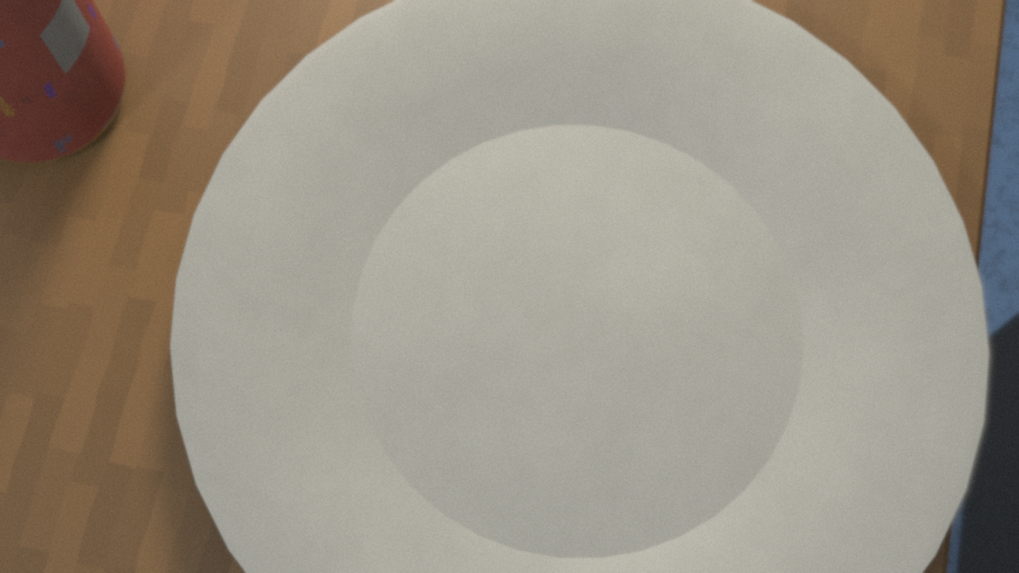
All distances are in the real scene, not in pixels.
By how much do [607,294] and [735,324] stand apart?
1.49 inches

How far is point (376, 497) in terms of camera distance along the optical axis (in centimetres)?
36.9

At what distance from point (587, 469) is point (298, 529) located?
0.081 m

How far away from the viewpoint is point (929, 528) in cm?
35.7

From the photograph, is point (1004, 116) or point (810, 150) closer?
point (810, 150)

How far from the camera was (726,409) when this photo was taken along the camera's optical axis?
380 millimetres

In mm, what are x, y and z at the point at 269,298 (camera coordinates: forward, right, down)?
(382, -68, 3)

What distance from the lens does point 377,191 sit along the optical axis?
398 mm

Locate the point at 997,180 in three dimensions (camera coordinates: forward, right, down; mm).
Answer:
(1348, 488, -106)

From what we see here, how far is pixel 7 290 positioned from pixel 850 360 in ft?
0.801

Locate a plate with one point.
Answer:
[579,303]

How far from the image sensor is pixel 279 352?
0.378 m

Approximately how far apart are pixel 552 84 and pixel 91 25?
0.438 feet

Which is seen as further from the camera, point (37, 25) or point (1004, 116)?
point (1004, 116)

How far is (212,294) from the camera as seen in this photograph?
37.8 cm

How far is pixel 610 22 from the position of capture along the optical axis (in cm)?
40.8

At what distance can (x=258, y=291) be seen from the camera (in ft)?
1.252

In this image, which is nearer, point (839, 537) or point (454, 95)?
point (839, 537)
